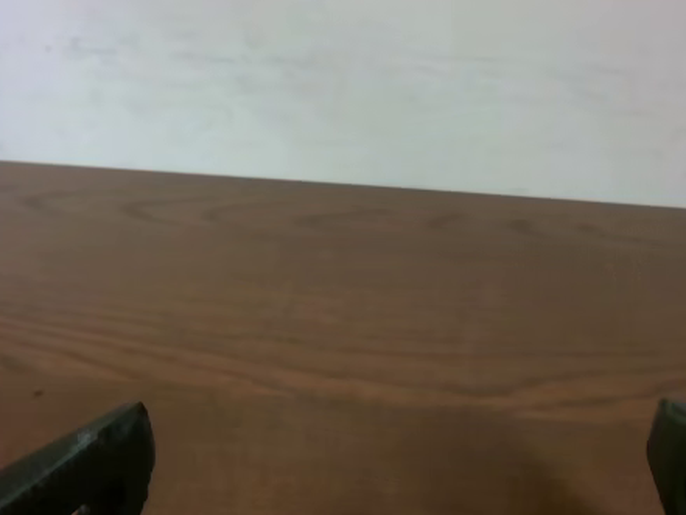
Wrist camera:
Based on this photo, what's the distance between pixel (534, 150) and pixel (128, 507), in centimeters? Round it. Leave out the unit.
55
what depth is pixel (602, 217) at
Answer in centimeters. Round it. Leave out the unit.
54
Order pixel (453, 22) and pixel (128, 507) by distance to the camera: which is closest?
pixel (128, 507)
